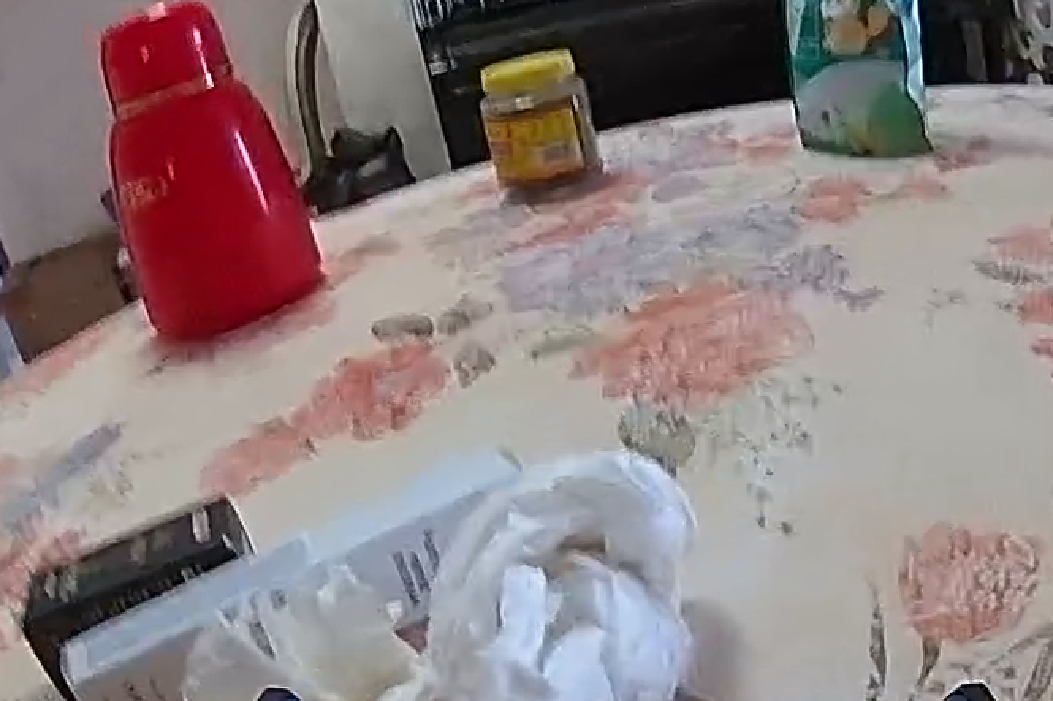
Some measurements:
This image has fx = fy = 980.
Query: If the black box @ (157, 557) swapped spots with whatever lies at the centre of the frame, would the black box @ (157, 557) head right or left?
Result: Right
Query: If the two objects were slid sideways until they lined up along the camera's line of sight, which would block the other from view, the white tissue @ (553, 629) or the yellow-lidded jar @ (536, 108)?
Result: The white tissue
